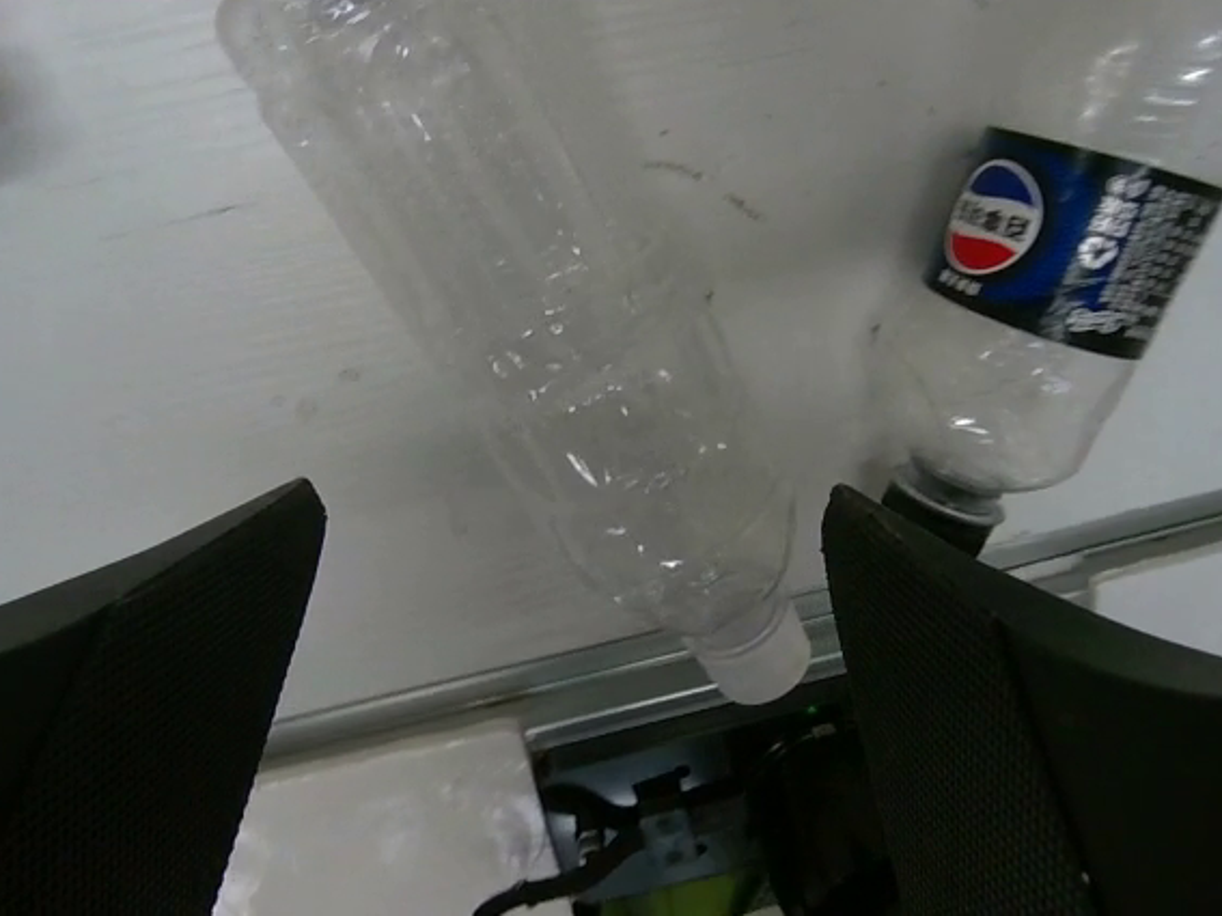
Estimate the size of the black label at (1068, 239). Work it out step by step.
Real size ≈ 5.1 cm
Opposite edges: (958, 200), (1179, 279)
Size in the image = √((1179 − 958)² + (279 − 200)²) = 235 px
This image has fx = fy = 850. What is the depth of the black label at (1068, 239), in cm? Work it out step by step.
Distance = focal length × real size ÷ size in the image = 850 × 5.1 ÷ 235 = 18.4 cm
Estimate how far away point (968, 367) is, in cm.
20.0
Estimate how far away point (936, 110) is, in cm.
22.2
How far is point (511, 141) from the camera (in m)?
0.21
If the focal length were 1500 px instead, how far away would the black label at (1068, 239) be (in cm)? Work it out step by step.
Distance = focal length × real size ÷ size in the image = 1500 × 5.1 ÷ 235 = 32.6 cm
